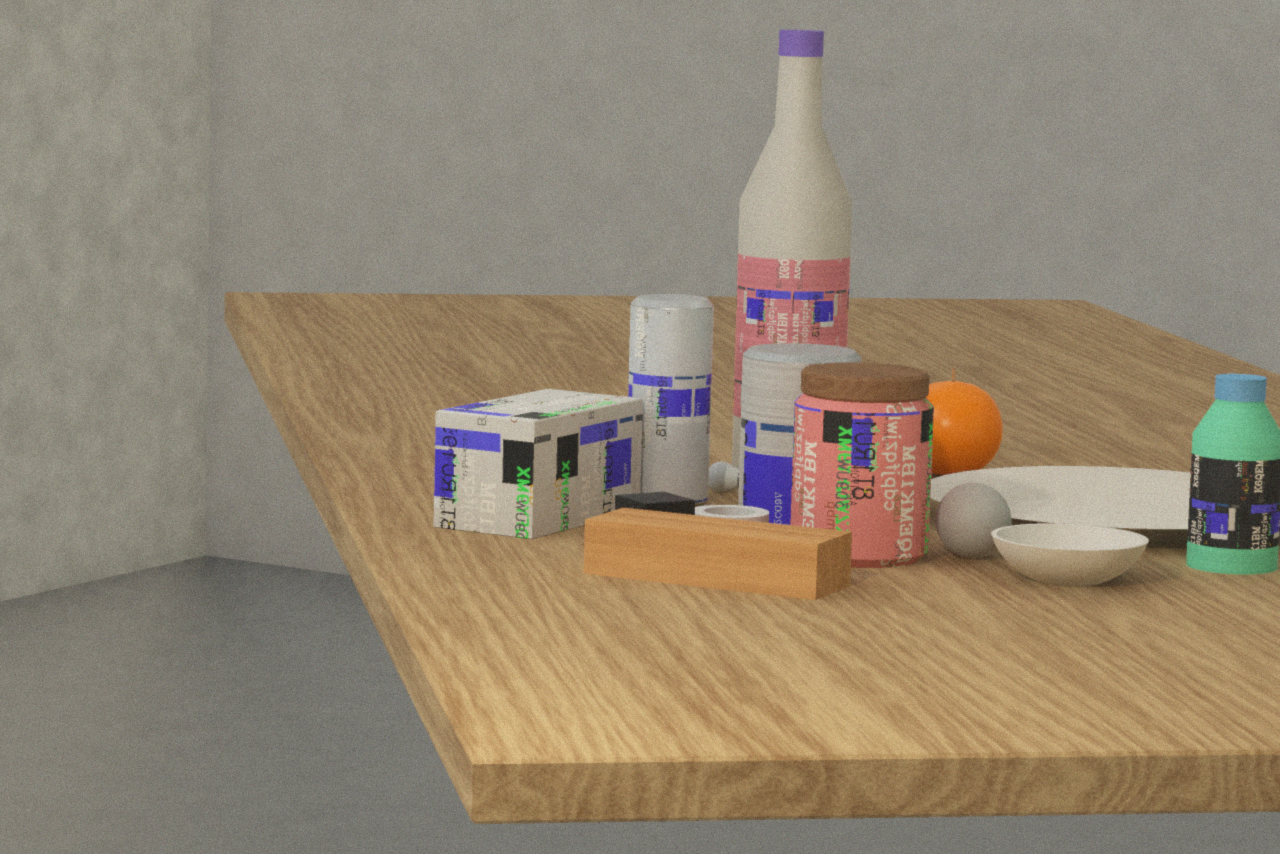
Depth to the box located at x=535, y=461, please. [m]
2.22
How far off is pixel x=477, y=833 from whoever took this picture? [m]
4.35
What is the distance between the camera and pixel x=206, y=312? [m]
6.07
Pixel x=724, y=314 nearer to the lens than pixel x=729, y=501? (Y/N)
N
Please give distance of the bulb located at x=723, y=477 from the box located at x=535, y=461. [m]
0.23
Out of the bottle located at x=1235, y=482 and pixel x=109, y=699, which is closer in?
bottle located at x=1235, y=482
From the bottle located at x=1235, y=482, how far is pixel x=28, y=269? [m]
3.75
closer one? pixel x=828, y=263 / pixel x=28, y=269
pixel x=828, y=263
